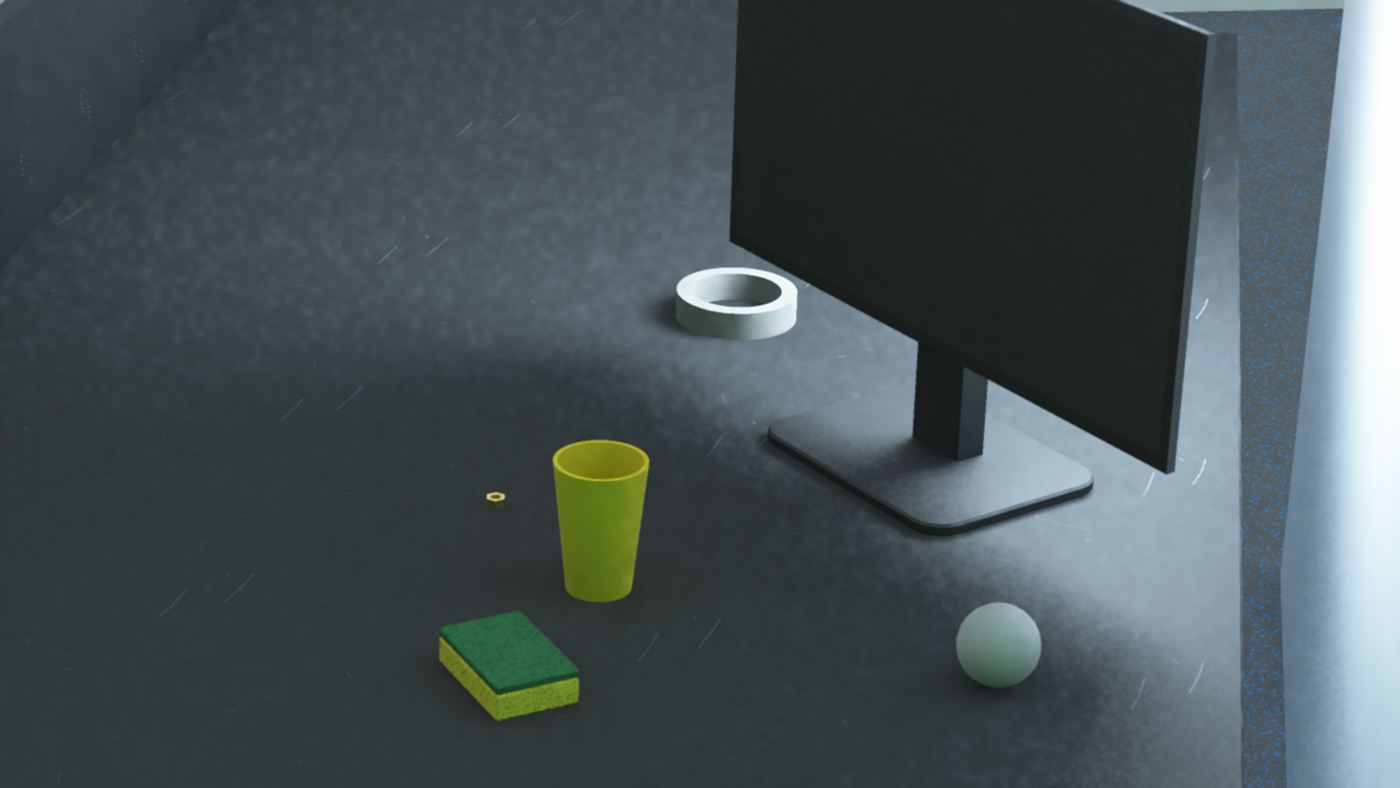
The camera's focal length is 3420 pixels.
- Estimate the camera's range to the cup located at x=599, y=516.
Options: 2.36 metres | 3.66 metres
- 2.36 metres
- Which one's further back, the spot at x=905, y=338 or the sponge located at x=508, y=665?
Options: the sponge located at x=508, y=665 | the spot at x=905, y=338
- the spot at x=905, y=338
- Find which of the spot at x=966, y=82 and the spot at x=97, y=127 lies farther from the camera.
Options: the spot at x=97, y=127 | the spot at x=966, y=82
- the spot at x=97, y=127
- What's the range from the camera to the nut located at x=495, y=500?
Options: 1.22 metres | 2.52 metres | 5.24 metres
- 2.52 metres
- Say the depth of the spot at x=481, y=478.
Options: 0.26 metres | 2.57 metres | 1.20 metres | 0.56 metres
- 2.57 metres
